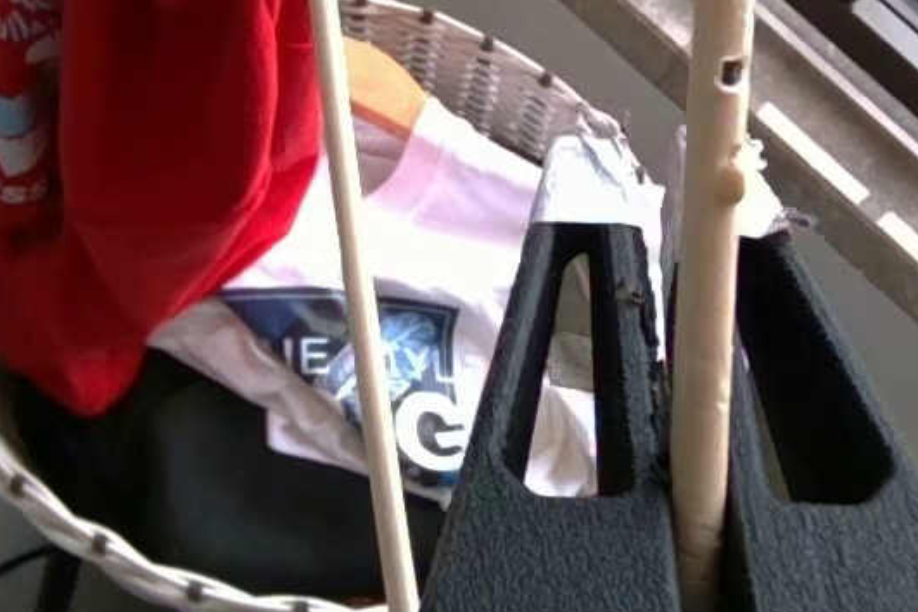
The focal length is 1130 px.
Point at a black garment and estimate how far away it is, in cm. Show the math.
Location: (251, 516)
Endpoints: (154, 561), (248, 402)
Span in the image = sqrt((248 - 154)^2 + (561 - 402)^2) = 185 px
Actual span ≈ 8.1 cm
Distance from the camera = focal length * actual span / span in the image = 1130 * 8.1 / 185 = 49.5 cm
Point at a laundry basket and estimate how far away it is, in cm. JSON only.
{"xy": [474, 75], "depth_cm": 67.7}
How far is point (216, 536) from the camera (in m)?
0.500
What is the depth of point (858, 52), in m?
0.806
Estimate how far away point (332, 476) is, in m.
0.528
